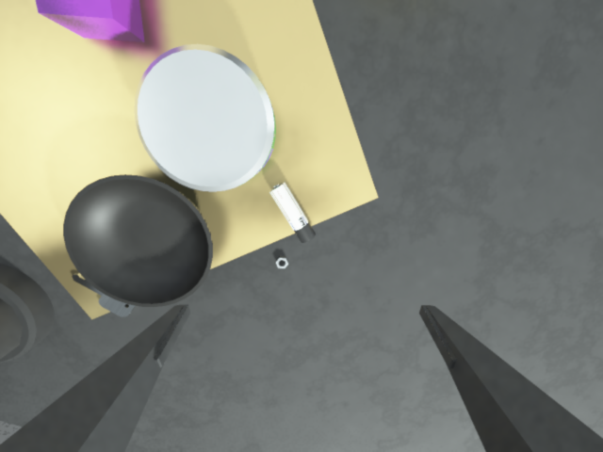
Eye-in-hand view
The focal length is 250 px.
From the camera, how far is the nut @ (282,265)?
Roughly 21.8 cm

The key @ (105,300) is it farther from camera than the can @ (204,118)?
Yes

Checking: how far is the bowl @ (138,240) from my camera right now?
Roughly 20.1 cm

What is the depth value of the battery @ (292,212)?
Roughly 19.1 cm

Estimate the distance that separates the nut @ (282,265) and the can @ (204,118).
Roughly 12.8 cm

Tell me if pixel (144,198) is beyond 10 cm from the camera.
Yes

